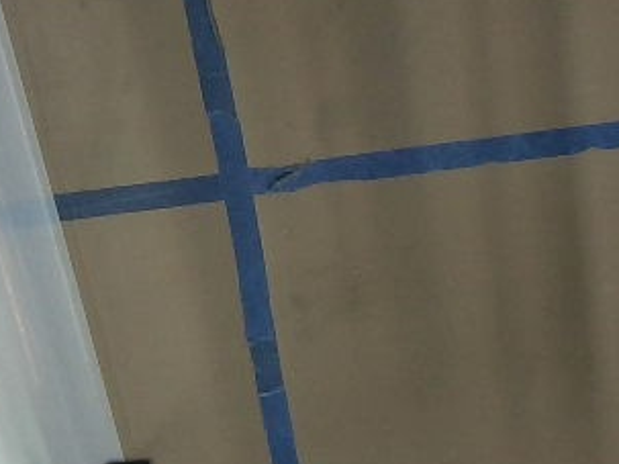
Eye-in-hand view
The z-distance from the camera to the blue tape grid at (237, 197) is 32.9cm.
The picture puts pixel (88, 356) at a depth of 35.6cm.
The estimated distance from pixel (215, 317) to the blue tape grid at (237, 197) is 4.8cm.
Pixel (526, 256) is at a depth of 33.9cm.
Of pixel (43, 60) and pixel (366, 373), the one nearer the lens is pixel (43, 60).
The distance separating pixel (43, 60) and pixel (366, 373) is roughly 16.0cm.
